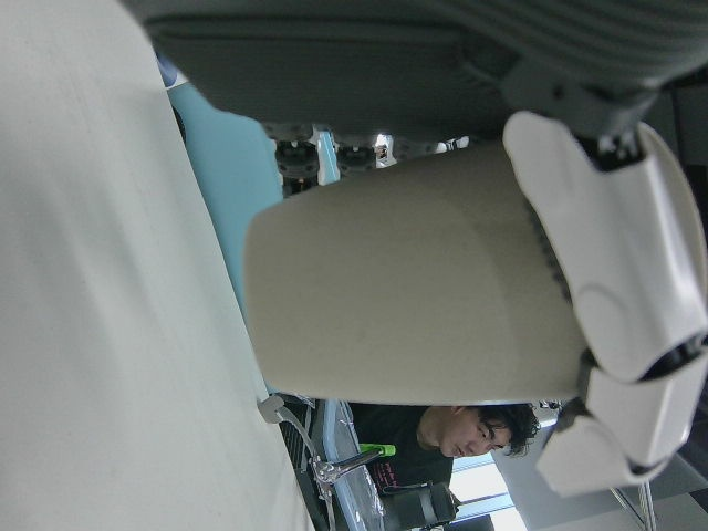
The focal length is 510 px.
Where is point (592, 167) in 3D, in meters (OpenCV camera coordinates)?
(0.033, -0.013, 0.071)

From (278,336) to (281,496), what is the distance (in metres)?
0.385

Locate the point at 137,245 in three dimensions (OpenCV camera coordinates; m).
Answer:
(-0.134, -0.011, 0.314)

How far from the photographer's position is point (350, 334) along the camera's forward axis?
112mm

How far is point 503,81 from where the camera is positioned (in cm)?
7.3

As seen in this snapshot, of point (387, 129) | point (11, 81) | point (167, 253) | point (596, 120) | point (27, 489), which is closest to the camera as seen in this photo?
point (596, 120)

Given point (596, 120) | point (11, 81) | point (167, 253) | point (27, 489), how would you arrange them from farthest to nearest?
1. point (167, 253)
2. point (11, 81)
3. point (27, 489)
4. point (596, 120)

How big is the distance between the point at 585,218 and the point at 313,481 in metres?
0.534

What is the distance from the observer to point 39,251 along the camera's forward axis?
223 millimetres

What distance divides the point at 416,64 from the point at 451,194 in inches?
1.49

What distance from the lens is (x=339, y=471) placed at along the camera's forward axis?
0.567 m

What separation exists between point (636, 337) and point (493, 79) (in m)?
0.043

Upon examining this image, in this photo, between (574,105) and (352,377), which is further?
(352,377)

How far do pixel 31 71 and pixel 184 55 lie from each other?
22.8 centimetres

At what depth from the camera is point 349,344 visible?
11.3cm

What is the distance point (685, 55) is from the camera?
0.057m

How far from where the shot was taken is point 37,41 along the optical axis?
264 millimetres

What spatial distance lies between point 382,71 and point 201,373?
0.319 meters

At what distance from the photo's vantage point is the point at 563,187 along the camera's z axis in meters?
0.075

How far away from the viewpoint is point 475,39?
0.070m

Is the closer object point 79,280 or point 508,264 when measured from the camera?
point 508,264

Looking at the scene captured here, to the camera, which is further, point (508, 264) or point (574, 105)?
point (508, 264)

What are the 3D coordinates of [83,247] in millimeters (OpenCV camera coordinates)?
(-137, -8, 256)
